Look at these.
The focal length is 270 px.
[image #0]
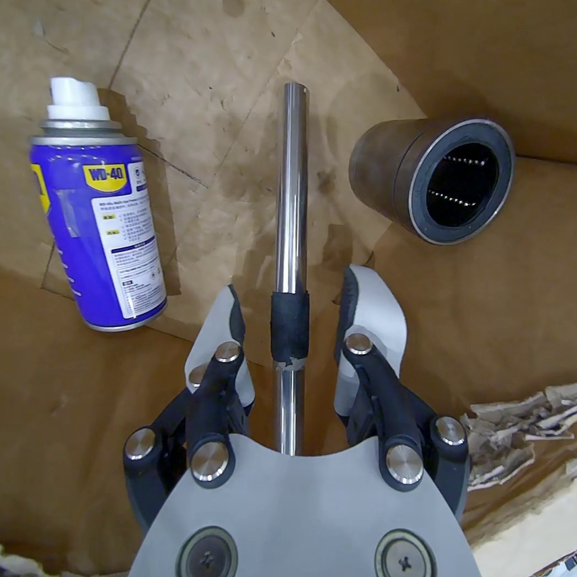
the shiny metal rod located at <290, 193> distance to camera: 4 in.
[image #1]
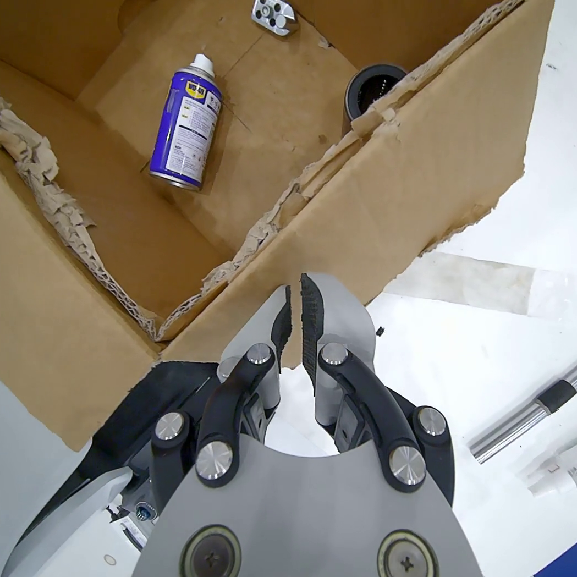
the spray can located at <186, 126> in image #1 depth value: 9 in.
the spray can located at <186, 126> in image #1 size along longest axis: 5 in.
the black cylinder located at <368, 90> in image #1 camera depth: 7 in.
